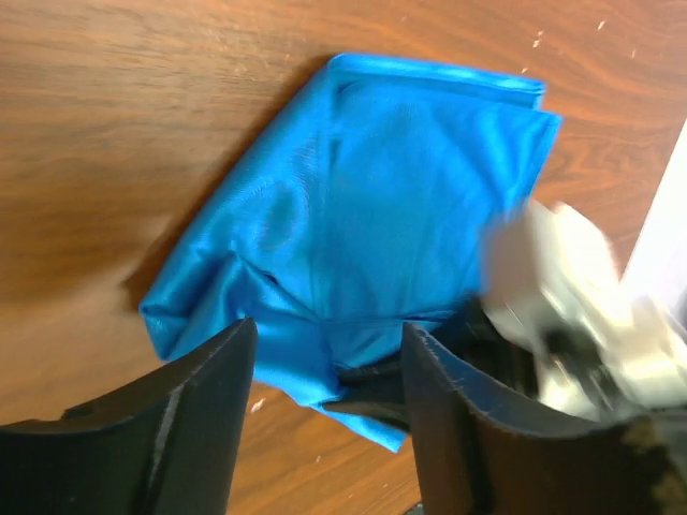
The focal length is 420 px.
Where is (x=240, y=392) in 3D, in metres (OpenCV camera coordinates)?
(-0.033, 0.040, 0.127)

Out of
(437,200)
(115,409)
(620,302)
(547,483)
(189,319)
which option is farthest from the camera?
(437,200)

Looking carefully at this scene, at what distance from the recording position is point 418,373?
0.379ft

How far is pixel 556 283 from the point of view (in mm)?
127

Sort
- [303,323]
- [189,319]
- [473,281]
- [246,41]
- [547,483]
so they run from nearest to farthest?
[547,483] < [246,41] < [189,319] < [303,323] < [473,281]

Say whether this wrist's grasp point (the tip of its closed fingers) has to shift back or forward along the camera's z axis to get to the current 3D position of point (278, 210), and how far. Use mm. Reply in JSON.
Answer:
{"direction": "forward", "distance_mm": 51}

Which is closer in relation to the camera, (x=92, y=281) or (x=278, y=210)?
(x=92, y=281)

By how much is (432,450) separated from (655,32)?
49.0 centimetres

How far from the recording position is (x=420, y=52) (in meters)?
0.222

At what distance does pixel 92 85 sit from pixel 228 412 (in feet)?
0.375

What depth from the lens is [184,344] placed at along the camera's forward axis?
180mm

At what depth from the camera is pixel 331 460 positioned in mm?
310

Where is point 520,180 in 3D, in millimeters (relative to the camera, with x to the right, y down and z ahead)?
(127, -60, 313)

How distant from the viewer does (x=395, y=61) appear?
21.0 centimetres

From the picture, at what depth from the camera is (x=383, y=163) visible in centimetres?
23.2

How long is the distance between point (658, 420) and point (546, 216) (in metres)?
0.114

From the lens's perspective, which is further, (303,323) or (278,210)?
(303,323)

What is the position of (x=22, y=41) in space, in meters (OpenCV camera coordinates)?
(-0.097, -0.065, 0.122)

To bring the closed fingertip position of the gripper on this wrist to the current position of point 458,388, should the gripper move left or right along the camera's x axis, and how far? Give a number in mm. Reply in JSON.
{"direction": "right", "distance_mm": 31}

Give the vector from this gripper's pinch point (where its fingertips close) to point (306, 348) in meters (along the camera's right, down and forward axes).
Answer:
(-0.016, 0.023, 0.080)

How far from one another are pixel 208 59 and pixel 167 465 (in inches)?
5.53

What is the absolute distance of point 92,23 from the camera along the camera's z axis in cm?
13.1

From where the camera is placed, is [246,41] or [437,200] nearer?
[246,41]

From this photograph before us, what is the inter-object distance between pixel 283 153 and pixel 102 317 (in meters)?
0.101

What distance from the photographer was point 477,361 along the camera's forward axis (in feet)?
0.604

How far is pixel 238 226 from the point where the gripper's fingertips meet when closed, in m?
0.070

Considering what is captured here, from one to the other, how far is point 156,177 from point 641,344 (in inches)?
7.29
